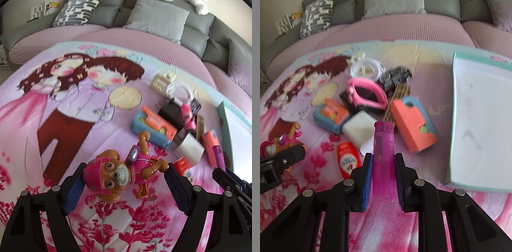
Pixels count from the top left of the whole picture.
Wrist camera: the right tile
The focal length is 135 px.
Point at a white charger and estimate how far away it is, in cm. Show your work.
Location: (359, 128)
Edge pixels: (349, 139), (372, 117)
Apparent size = sqrt((372 - 349)^2 + (139 - 117)^2) = 32 px
Real size: about 4.1 cm
Depth = focal length * real size / apparent size = 135 * 4.1 / 32 = 17.3 cm
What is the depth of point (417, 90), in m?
0.211
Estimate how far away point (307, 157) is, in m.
0.180
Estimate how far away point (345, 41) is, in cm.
47.6
